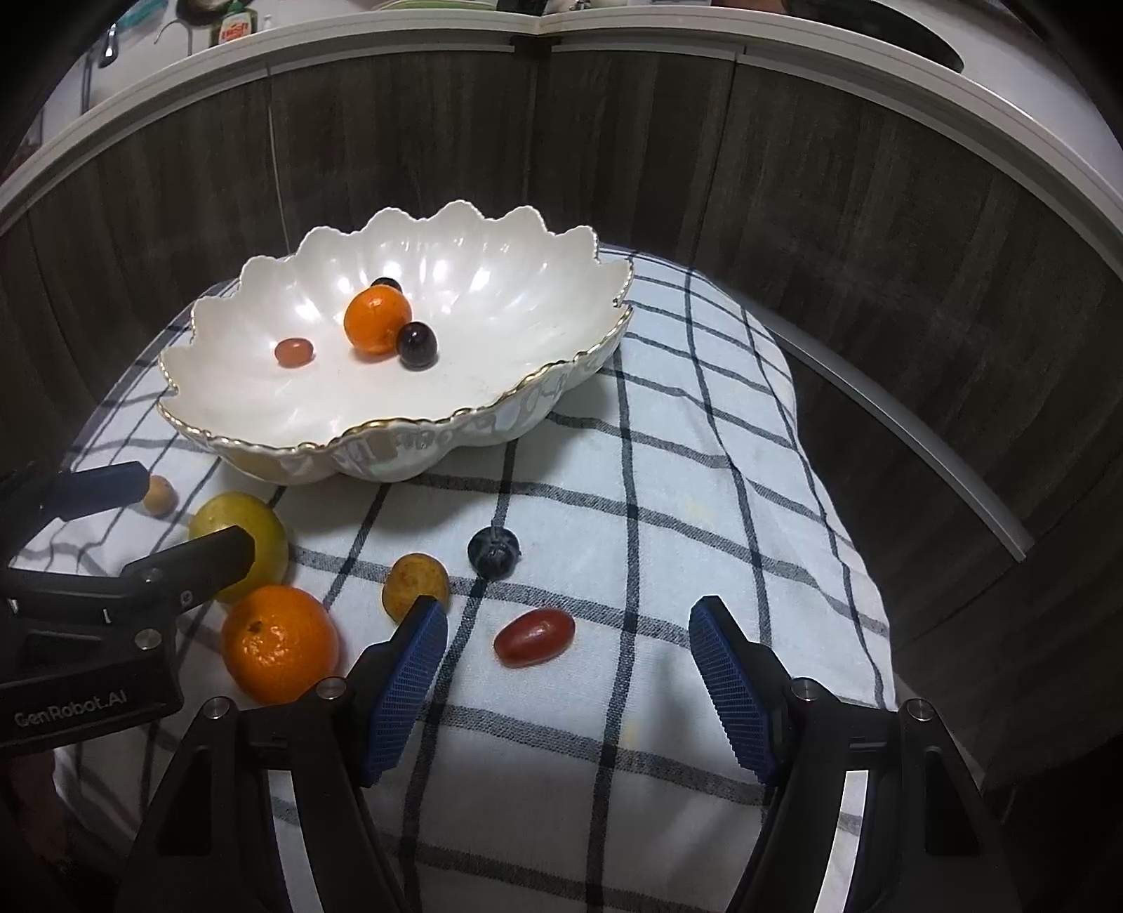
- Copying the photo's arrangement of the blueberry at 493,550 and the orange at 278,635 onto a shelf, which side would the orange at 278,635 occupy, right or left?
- Left
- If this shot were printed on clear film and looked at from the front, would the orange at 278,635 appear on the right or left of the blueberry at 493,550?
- Left
